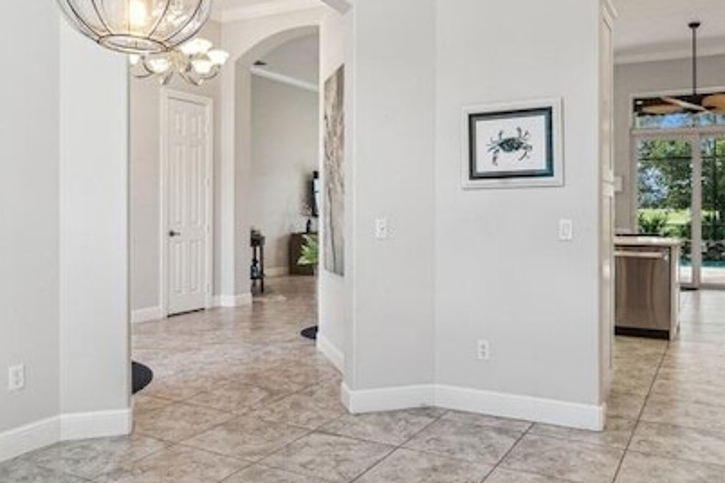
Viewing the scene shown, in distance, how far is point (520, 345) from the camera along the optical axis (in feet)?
12.2

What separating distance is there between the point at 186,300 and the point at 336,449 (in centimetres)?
454

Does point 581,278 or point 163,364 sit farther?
point 163,364

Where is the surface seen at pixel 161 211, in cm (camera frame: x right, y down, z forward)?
(-222, -34, 699)

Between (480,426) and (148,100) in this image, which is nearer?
(480,426)

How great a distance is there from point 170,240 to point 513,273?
4576 mm

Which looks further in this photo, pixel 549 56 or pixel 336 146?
pixel 336 146

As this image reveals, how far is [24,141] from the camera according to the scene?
317 centimetres

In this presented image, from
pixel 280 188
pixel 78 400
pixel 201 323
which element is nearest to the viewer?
pixel 78 400

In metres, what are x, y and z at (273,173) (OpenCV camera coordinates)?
(-1.61, -1.23, 11.31)

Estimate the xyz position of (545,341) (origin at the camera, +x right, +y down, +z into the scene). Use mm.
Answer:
(1075, 583, 3652)

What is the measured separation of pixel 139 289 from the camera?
266 inches

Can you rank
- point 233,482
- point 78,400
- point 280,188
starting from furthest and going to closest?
point 280,188 > point 78,400 > point 233,482

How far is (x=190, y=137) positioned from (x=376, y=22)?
413 centimetres

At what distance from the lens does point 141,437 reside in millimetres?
3452

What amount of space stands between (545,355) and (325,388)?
153 cm

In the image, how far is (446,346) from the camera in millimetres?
3953

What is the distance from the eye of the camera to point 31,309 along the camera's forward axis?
3.24 metres

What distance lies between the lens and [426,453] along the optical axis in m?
3.20

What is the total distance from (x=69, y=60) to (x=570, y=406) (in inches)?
132

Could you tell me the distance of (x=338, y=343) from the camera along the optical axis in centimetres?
494

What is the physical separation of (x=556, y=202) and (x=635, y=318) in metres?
2.92

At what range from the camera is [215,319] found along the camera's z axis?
6897mm
